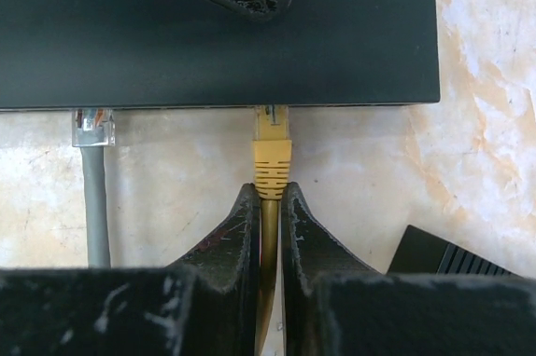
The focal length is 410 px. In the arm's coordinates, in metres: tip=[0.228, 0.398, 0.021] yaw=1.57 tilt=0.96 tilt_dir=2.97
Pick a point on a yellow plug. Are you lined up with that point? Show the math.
Yellow plug: pixel (272, 153)
Where the gripper would land if lowered vertically: (271, 189)
Error right in the picture ≈ -0.004 m
Error up in the picture ≈ 0.014 m
Picture right, in the arm's axes = (cos(yaw), sin(yaw)) = (cos(1.57), sin(1.57)) = (0.001, 1.000)
Picture up, in the arm's axes = (-sin(yaw), cos(yaw)) = (-1.000, 0.001)
Move = error right × picture right + error up × picture up = -0.004 × (0.001, 1.000) + 0.014 × (-1.000, 0.001) = (-0.014, -0.004) m
New position = tip + move = (0.228, 0.398) + (-0.014, -0.004) = (0.214, 0.394) m
Distance to move = √((-0.014)² + (-0.004)²) = 0.015 m
Lined up (within 0.02 m)? 0.015 < 0.02, so yes
